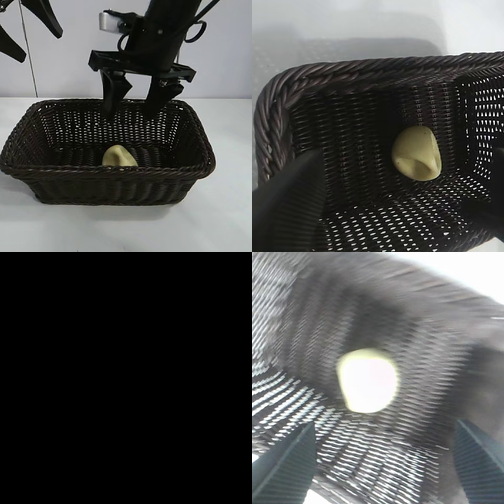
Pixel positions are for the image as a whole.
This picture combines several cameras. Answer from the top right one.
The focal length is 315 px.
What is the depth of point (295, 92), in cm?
21.6
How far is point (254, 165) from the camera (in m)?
0.292
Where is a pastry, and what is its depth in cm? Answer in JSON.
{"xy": [416, 153], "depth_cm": 33.7}
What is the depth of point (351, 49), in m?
0.336
